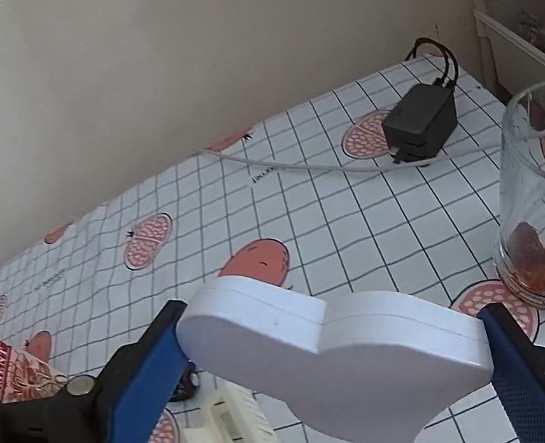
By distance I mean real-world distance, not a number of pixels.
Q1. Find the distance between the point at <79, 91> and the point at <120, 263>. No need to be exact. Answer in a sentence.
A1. Measured point to point, the point at <79, 91> and the point at <120, 263> are 0.23 m apart.

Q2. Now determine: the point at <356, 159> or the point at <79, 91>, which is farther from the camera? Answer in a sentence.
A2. Between the point at <356, 159> and the point at <79, 91>, the one lying at greater depth is the point at <79, 91>.

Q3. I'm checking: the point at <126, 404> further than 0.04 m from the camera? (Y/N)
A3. Y

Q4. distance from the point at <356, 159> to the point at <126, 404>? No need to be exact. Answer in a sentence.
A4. From the point at <356, 159> to the point at <126, 404> it is 0.31 m.

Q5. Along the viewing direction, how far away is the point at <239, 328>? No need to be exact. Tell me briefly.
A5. The point at <239, 328> sits 0.10 m from the camera.

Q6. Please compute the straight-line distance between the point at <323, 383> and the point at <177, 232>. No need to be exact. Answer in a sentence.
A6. Taking depth into account, the point at <323, 383> and the point at <177, 232> are 0.32 m apart.

